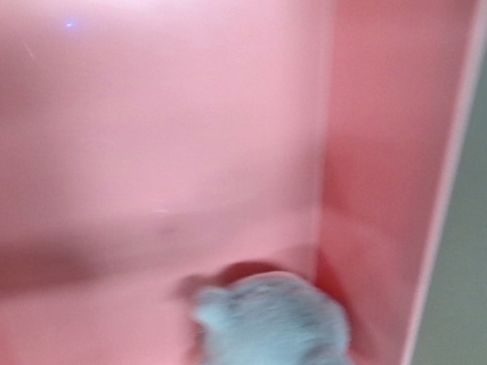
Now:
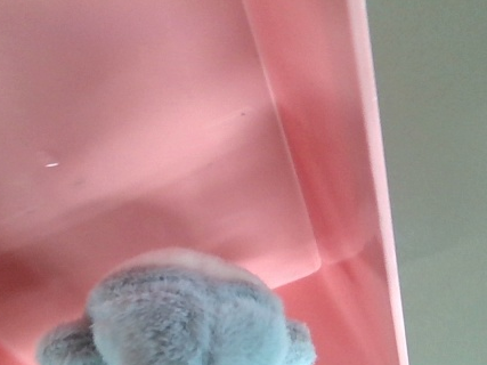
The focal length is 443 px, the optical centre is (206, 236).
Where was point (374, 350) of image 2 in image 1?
out of view
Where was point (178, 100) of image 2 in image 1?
[261, 190]
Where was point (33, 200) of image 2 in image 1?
[127, 237]
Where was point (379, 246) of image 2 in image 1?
[408, 306]
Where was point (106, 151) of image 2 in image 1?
[198, 213]
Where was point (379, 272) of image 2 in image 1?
[399, 326]
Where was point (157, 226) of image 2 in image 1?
[207, 281]
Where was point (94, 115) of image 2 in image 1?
[202, 185]
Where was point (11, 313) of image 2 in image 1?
[51, 337]
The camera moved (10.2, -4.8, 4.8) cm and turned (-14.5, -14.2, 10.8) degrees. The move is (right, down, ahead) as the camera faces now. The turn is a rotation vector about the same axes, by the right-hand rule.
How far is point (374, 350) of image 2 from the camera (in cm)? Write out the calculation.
Same point in image 1: out of view, so can't triangulate
Depth ≈ 23.3 cm
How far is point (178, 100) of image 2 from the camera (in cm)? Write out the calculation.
Same point in image 1: (261, 190)
Lens distortion: small
With the camera's turn undone = (261, 190) rotated by (14.5, 14.2, -10.8) degrees = (364, 42)
Disparity in x = 364 − 178 = 186 px
Pixels from centre = 364 − 206 = 158 px
Depth = (focal length × move right − pixels from centre × move ahead) / disparity = (443 × 10.2 − 158 × 4.8) / 186 = (4518.6 − 758.4) / 186 = 3760.2 / 186 = 20.2 cm
